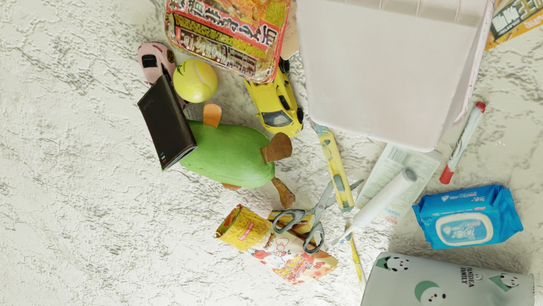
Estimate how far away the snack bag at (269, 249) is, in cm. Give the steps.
Edges: (225, 219), (324, 275)
True span across the view ≈ 20.9 cm
Apparent span = √((324 − 225)² + (275 − 219)²) = 114 px
Focal length ≈ 480 px
Distance from the camera = focal length × true span ÷ apparent span = 480 × 20.9 ÷ 114 = 88.0 cm
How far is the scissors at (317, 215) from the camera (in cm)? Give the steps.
Edges: (359, 180), (313, 253)
True span across the view ≈ 14.5 cm
Apparent span = √((359 − 313)² + (253 − 180)²) = 86 px
Distance from the camera = focal length × true span ÷ apparent span = 480 × 14.5 ÷ 86 = 80.9 cm
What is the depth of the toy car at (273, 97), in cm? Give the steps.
Edges: (281, 58), (292, 137)
True span across the view ≈ 11.9 cm
Apparent span = √((292 − 281)² + (137 − 58)²) = 80 px
Distance from the camera = focal length × true span ÷ apparent span = 480 × 11.9 ÷ 80 = 71.4 cm
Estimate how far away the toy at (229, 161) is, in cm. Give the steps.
Edges: (187, 154), (295, 201)
True span across the view ≈ 19.2 cm
Apparent span = √((295 − 187)² + (201 − 154)²) = 118 px
Distance from the camera = focal length × true span ÷ apparent span = 480 × 19.2 ÷ 118 = 78.1 cm
